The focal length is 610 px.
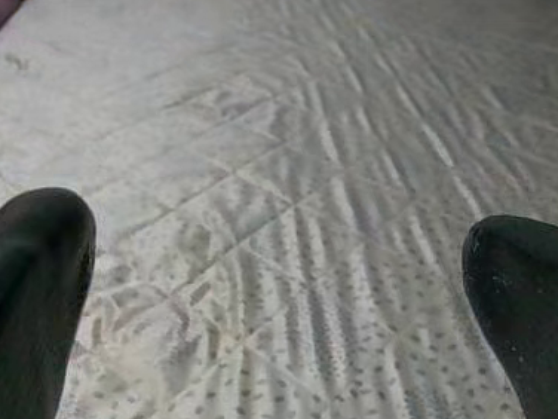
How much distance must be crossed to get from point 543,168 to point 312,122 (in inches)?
11.85

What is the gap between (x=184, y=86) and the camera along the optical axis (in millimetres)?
910

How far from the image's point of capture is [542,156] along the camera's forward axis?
0.793 meters

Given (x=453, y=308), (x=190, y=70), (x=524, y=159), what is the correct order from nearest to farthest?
(x=453, y=308), (x=524, y=159), (x=190, y=70)

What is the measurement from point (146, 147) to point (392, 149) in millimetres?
320

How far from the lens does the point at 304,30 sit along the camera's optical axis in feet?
3.572

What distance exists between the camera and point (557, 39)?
1086 millimetres

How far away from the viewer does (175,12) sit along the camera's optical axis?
114.0 centimetres

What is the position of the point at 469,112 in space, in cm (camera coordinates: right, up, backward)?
(27.2, 13.9, -87.7)

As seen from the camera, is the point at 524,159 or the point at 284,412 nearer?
the point at 284,412

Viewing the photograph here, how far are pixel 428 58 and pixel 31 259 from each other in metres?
1.009

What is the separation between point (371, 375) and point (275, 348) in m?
0.085

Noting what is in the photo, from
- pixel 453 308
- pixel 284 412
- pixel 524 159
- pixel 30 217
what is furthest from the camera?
pixel 524 159

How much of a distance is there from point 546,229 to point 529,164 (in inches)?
29.17

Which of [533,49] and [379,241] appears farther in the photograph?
[533,49]

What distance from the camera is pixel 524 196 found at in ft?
2.368

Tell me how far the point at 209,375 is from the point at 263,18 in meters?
0.795

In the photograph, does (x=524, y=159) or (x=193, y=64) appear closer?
(x=524, y=159)

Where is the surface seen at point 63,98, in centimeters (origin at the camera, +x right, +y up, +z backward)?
(-32.1, 16.3, -87.6)

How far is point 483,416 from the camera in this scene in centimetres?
48.8

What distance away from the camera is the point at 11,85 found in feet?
2.976

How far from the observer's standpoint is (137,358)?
523mm

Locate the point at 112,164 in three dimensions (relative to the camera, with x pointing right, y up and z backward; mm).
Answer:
(-211, 56, -749)
